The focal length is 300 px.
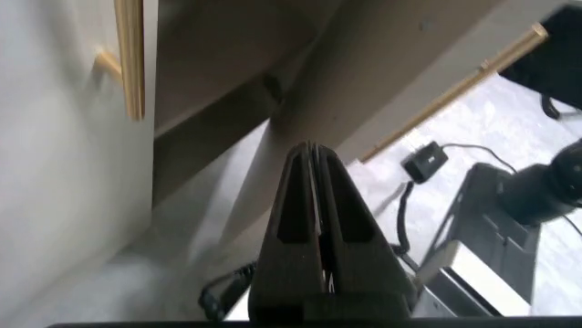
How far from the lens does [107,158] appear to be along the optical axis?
26.8cm

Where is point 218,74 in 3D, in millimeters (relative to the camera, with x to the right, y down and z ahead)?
(-103, -126, 419)

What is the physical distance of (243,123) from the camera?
2.410ft

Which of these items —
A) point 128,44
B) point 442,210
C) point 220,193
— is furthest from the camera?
point 442,210

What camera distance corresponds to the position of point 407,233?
1.00 m

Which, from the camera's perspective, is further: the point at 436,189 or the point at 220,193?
the point at 436,189

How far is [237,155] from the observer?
2.671 ft

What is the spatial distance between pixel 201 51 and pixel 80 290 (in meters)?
0.49

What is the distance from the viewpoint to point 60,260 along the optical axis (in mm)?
369

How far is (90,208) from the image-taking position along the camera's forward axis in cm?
32.4

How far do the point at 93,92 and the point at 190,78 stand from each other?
21.6 centimetres

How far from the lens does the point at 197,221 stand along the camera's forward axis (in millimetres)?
697

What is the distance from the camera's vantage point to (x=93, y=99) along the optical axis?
0.638 ft

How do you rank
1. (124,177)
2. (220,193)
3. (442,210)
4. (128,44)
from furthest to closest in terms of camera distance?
(442,210) → (220,193) → (124,177) → (128,44)

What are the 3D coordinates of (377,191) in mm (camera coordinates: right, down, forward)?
(296, 94, 1021)

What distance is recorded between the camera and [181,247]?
2.162ft

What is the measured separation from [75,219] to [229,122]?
1.452 feet

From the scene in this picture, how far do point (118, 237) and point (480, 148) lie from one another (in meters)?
1.48

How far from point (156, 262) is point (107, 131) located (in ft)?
1.56

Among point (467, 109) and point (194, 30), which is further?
point (467, 109)

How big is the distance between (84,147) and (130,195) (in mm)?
184

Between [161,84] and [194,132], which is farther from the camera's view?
[194,132]

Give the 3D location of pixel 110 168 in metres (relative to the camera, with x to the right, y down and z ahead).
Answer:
(-0.177, 0.005, 0.288)
